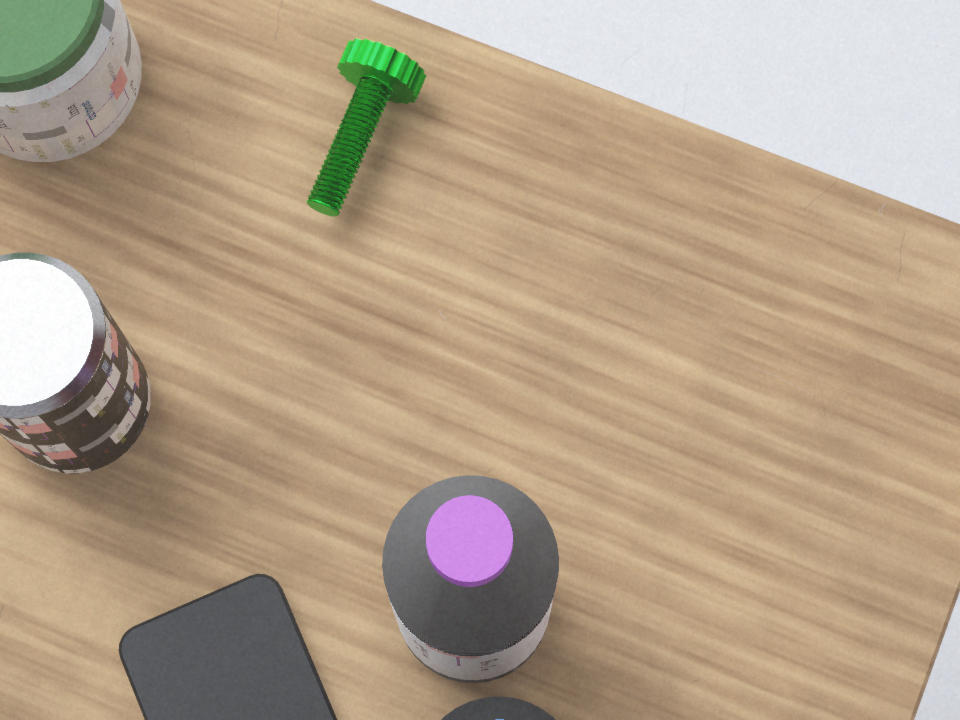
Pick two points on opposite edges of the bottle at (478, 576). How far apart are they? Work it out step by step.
Actual span ≈ 6.4 cm
Edges: (391, 605), (557, 550)
Apparent span = √((557 − 391)² + (605 − 550)²) = 175 px
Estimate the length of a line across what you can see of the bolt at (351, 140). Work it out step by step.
Actual span ≈ 7.9 cm
Edges: (320, 212), (392, 47)
Apparent span = √((392 − 320)² + (212 − 47)²) = 180 px
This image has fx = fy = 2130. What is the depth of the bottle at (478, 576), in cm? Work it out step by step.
Distance from the camera = focal length × actual span / apparent span = 2130 × 6.4 / 175 = 77.9 cm
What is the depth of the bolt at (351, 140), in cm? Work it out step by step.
Distance from the camera = focal length × actual span / apparent span = 2130 × 7.9 / 180 = 93.5 cm
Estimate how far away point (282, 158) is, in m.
0.961
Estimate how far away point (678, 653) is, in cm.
90.8
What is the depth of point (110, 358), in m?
0.834
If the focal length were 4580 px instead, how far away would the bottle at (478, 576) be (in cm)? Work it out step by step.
Distance from the camera = focal length × actual span / apparent span = 4580 × 6.4 / 175 = 167.5 cm
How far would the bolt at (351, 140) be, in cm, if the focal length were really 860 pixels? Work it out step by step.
Distance from the camera = focal length × actual span / apparent span = 860 × 7.9 / 180 = 37.7 cm
